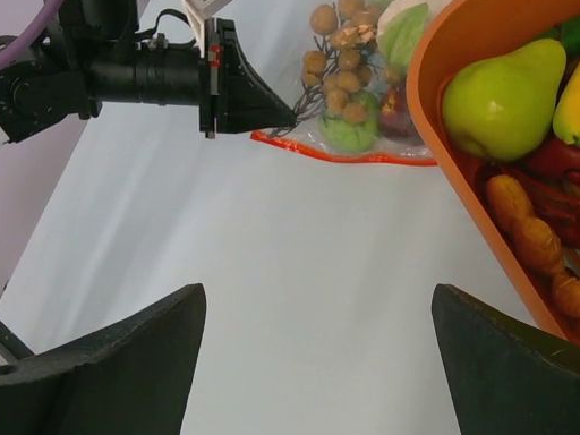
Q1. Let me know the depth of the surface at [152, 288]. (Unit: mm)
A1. around 600 millimetres

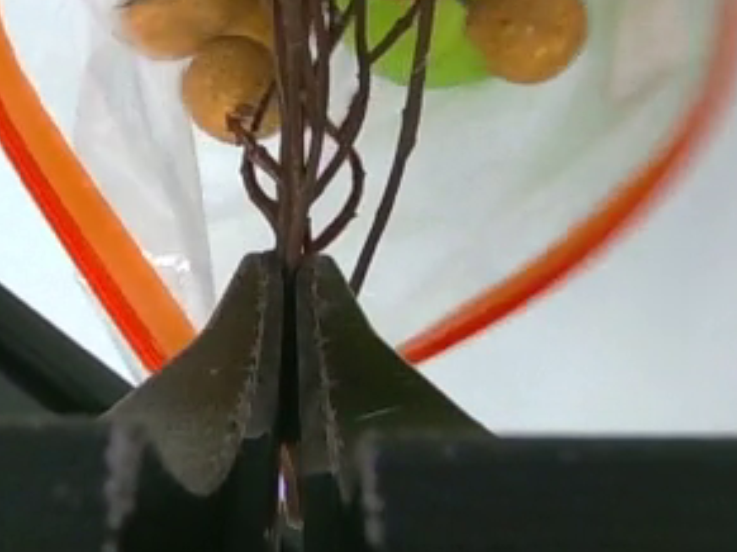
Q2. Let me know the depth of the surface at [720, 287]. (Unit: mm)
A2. around 377 millimetres

